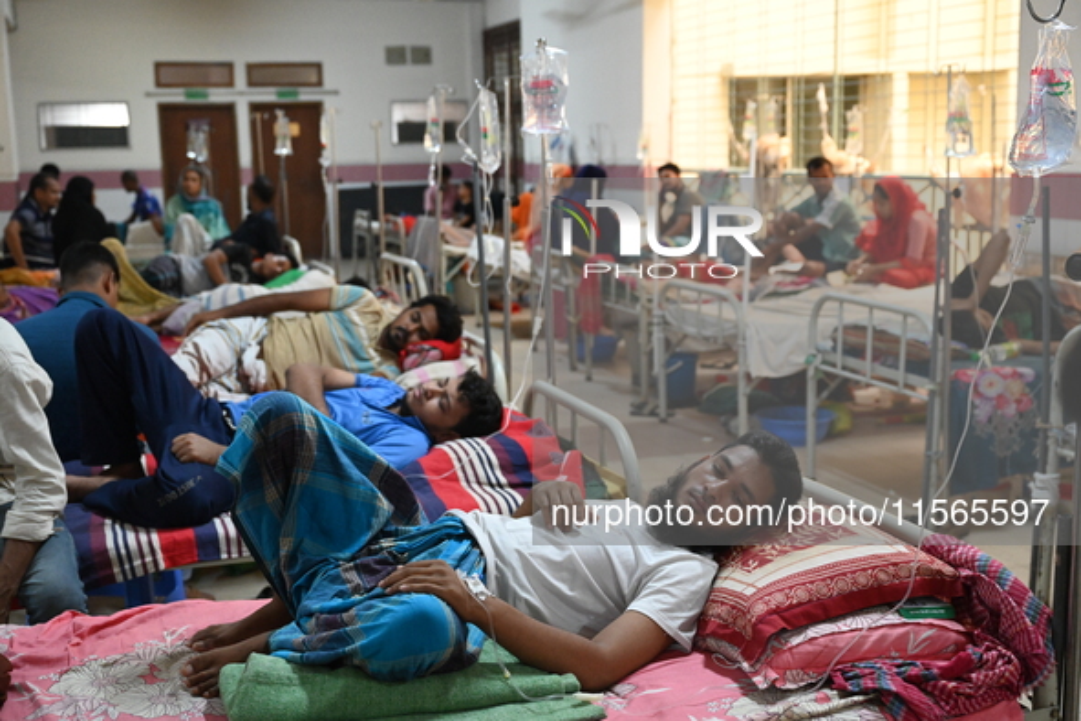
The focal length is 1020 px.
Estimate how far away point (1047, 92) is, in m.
1.74
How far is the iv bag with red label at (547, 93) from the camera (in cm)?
275.8
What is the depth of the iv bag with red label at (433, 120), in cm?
434.8
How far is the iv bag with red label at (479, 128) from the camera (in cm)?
332.2
